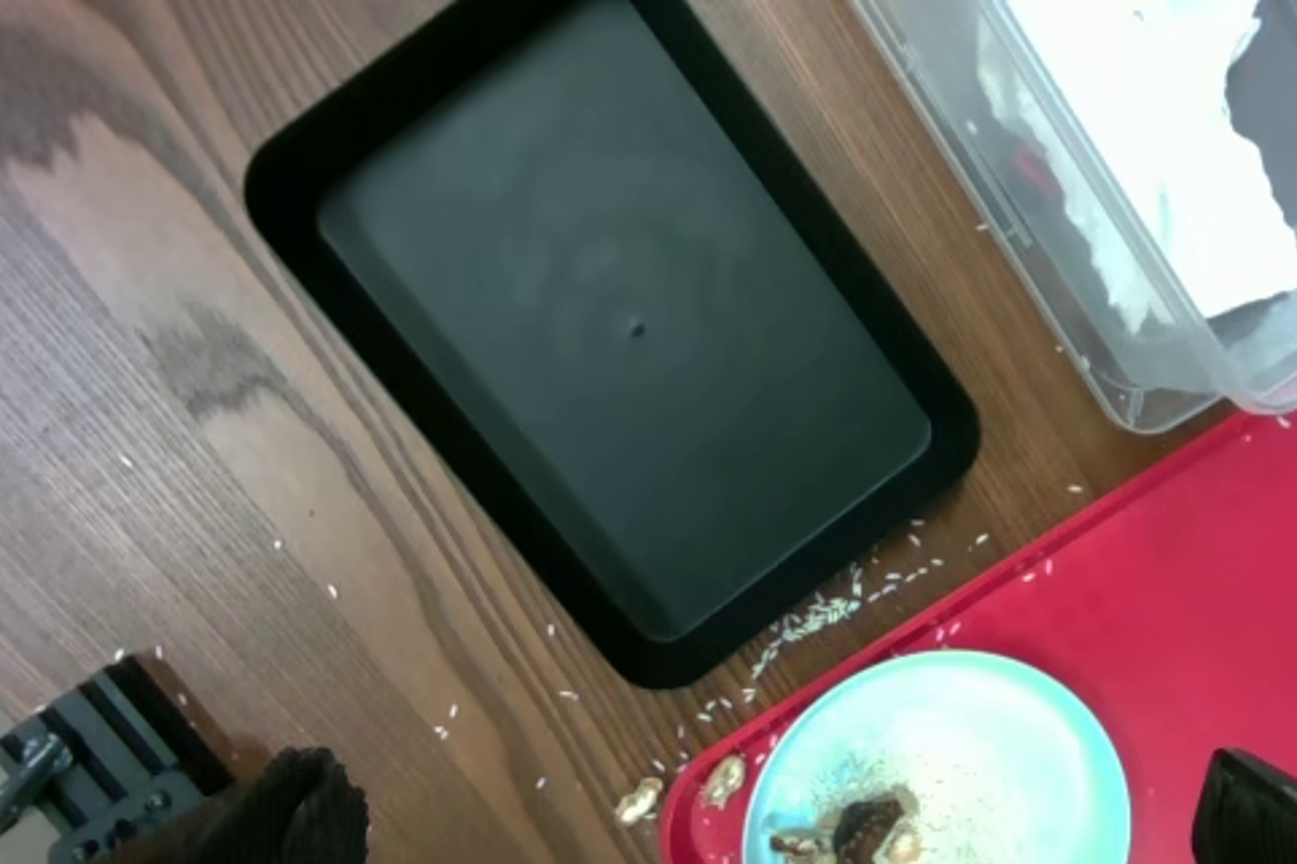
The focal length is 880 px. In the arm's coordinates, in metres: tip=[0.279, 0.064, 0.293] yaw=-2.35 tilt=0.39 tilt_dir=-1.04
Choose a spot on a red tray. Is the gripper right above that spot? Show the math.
Red tray: pixel (1257, 609)
Going straight down, the gripper lands at: (704, 505)
Gap right in the image ≈ 0.274 m
Gap up in the image ≈ -0.053 m
Image right, in the arm's axes = (cos(yaw), sin(yaw)) = (cos(-2.35), sin(-2.35)) = (-0.703, -0.711)
Image up, in the arm's axes = (-sin(yaw), cos(yaw)) = (0.711, -0.703)
Move = gap right · image right + gap up · image up = 0.274 · (-0.703, -0.711) + (-0.053) · (0.711, -0.703) = (-0.230, -0.158) m
New position = tip + move = (0.279, 0.064) + (-0.230, -0.158) = (0.049, -0.094) m
Length of the move = √((-0.230)² + (-0.158)²) = 0.279 m
Lined up (within 0.02 m)? 0.279 ≥ 0.02, so no
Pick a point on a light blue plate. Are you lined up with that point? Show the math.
Light blue plate: pixel (983, 695)
Going straight down, the gripper lands at: (704, 505)
Gap right in the image ≈ 0.133 m
Gap up in the image ≈ -0.092 m
Image right, in the arm's axes = (cos(yaw), sin(yaw)) = (cos(-2.35), sin(-2.35)) = (-0.703, -0.711)
Image up, in the arm's axes = (-sin(yaw), cos(yaw)) = (0.711, -0.703)
Move = gap right · image right + gap up · image up = 0.133 · (-0.703, -0.711) + (-0.092) · (0.711, -0.703) = (-0.159, -0.030) m
New position = tip + move = (0.279, 0.064) + (-0.159, -0.030) = (0.120, 0.034) m
Length of the move = √((-0.159)² + (-0.030)²) = 0.162 m
Lined up (within 0.02 m)? 0.162 ≥ 0.02, so no
